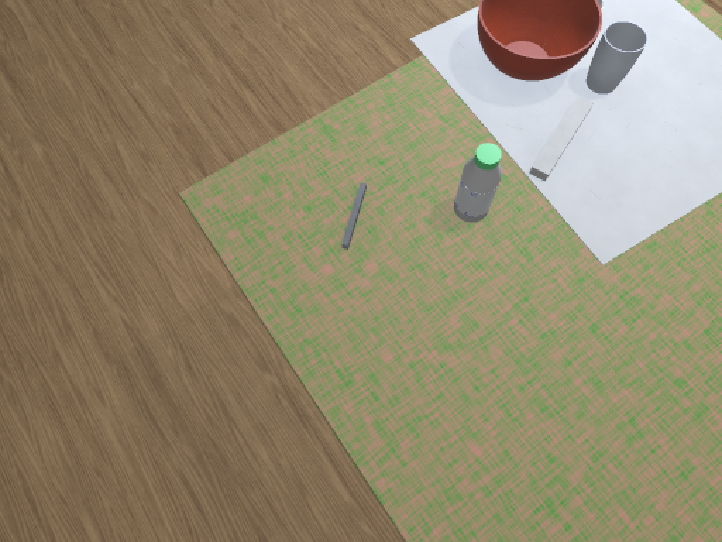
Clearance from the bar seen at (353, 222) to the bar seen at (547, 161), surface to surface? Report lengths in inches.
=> 9.2 inches
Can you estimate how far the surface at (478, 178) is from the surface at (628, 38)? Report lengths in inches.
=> 13.9 inches
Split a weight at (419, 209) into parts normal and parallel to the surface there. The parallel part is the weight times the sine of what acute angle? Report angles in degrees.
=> 0°
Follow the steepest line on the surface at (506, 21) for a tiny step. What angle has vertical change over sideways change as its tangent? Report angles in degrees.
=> 50°
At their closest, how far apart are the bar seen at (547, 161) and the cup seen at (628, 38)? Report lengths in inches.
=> 1.3 inches
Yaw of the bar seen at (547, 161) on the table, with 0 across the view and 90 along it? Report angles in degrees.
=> 56°
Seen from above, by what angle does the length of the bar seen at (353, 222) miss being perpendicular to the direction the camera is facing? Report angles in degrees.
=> 75°
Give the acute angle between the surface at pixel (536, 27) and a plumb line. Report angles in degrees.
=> 45°
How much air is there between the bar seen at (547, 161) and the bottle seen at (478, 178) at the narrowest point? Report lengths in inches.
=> 3.1 inches
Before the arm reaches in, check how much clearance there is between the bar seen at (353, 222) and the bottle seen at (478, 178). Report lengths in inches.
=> 4.9 inches
